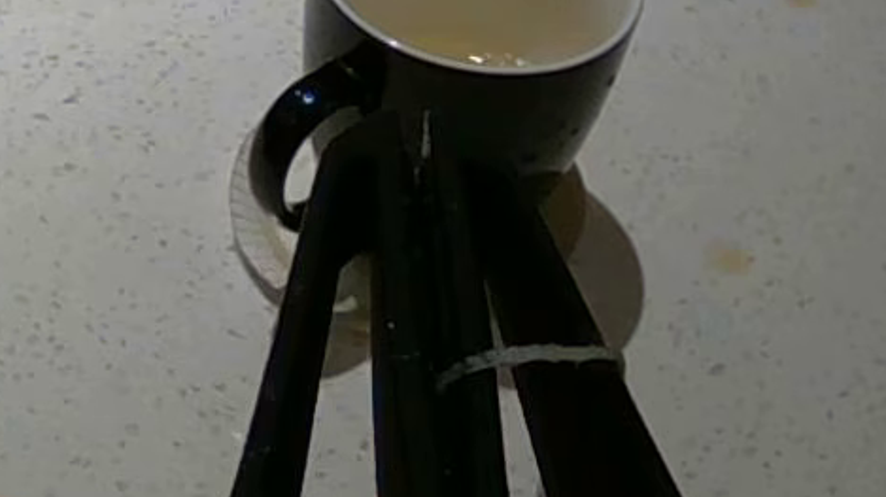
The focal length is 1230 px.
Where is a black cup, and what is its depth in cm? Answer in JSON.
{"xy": [475, 8], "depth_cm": 39.0}
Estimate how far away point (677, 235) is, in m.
0.411
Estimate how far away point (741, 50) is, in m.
0.476
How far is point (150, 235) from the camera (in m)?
0.390
